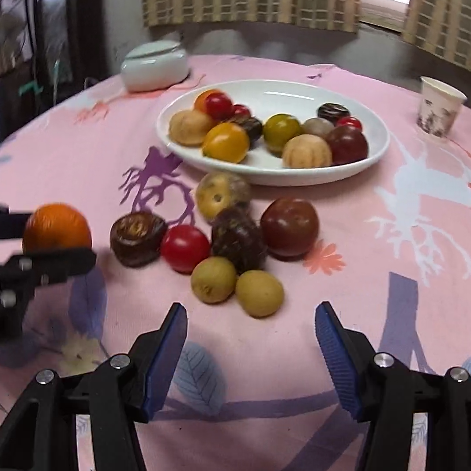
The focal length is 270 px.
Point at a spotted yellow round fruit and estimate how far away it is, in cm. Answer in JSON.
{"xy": [225, 143], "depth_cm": 21.5}
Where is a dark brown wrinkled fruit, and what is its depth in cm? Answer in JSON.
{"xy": [137, 235], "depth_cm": 17.0}
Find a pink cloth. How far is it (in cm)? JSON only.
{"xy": [441, 246], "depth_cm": 18.5}
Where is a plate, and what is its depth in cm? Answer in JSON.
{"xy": [267, 99], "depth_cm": 34.9}
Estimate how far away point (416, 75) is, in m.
0.723
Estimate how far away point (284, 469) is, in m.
0.097
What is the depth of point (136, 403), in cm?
6.1
